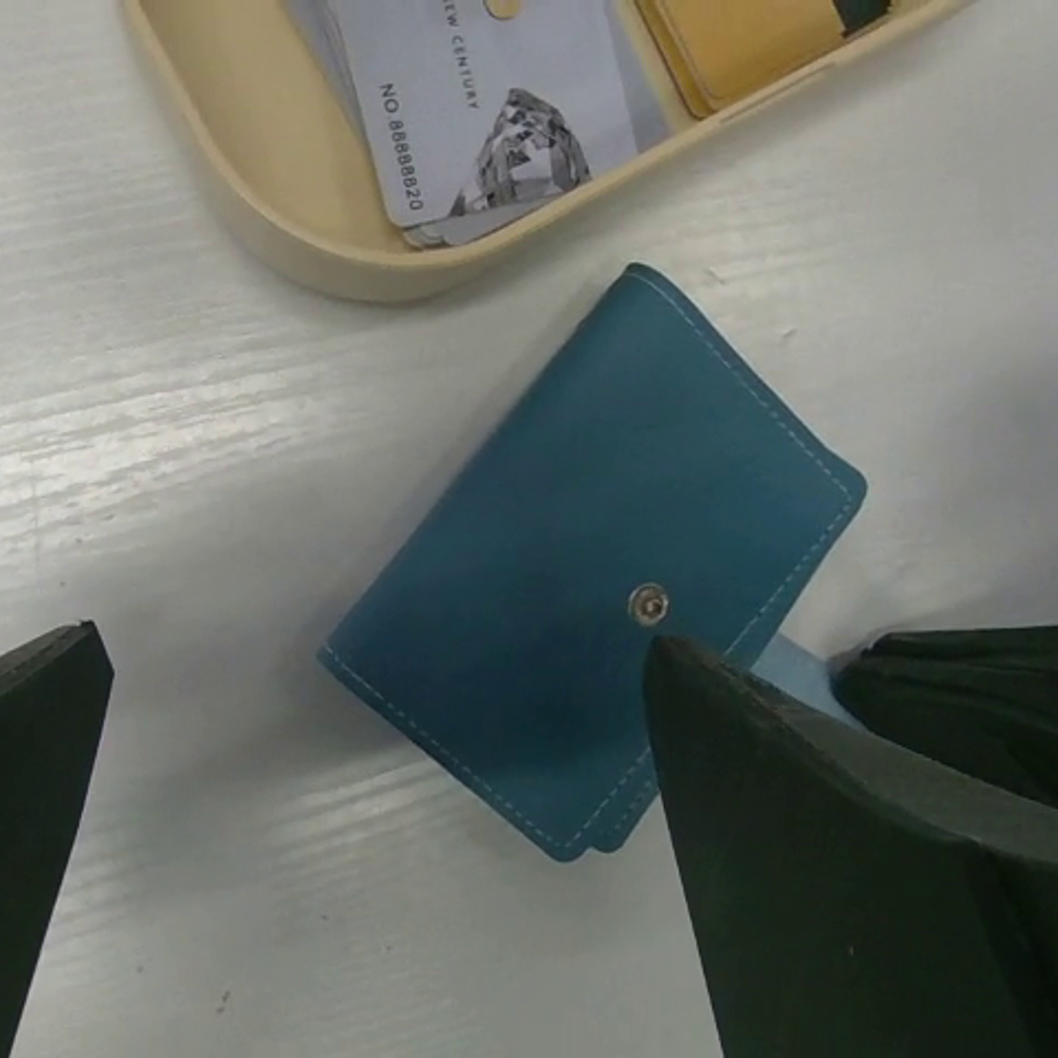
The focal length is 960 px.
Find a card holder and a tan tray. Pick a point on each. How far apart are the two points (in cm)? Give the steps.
Card holder: at (638, 519), depth ≈ 19.8 cm
Tan tray: at (287, 170), depth ≈ 19.9 cm
Difference in the image plane ≈ 10.3 cm
Depth difference = 19.9 − 19.8 = 0.1 cm
Distance = √(difference in the image plane² + depth difference²) = √(10.3² + 0.1²) = 10.3 cm
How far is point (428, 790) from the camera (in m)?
0.211
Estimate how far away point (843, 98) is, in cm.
21.8
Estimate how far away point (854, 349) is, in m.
0.222
